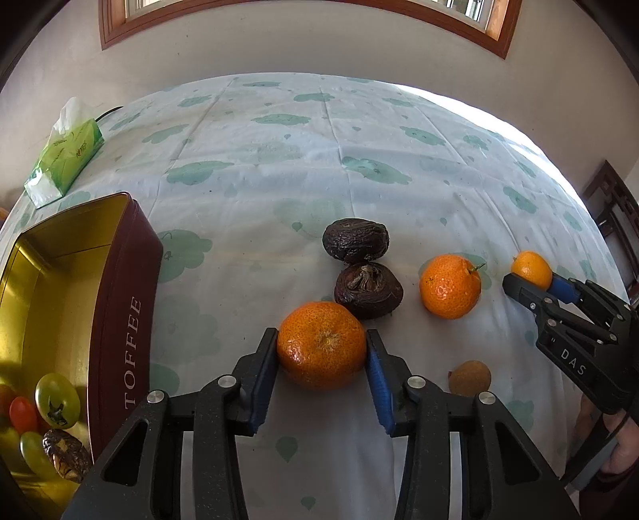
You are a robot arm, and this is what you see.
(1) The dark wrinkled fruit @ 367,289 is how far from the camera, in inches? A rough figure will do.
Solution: 5in
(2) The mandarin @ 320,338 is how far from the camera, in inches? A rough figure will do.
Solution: 4in
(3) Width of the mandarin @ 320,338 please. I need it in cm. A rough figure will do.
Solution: 4cm
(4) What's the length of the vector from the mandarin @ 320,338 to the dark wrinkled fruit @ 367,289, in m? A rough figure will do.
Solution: 0.04m
